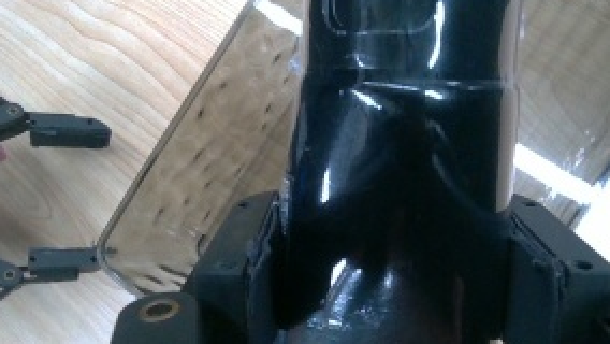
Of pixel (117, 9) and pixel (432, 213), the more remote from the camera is pixel (117, 9).
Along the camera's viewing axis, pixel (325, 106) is 8 cm out.
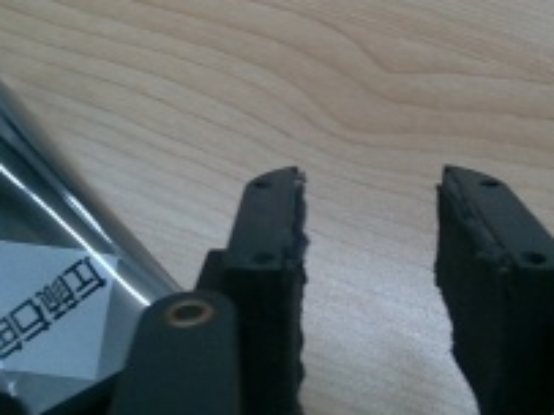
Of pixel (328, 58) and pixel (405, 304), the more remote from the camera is pixel (328, 58).
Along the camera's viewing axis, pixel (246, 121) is 19 cm out.
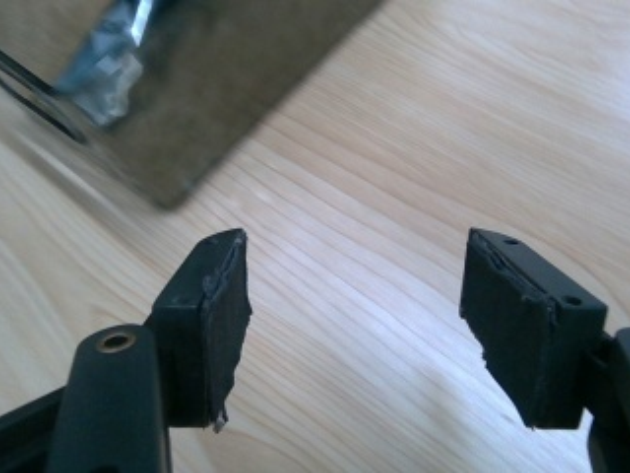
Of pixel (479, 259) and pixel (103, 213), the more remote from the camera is pixel (103, 213).
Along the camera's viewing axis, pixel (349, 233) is 18 cm out.
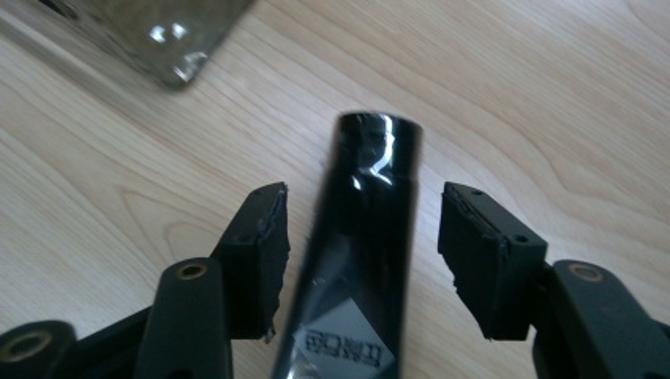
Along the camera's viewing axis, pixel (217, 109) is 17 cm out.
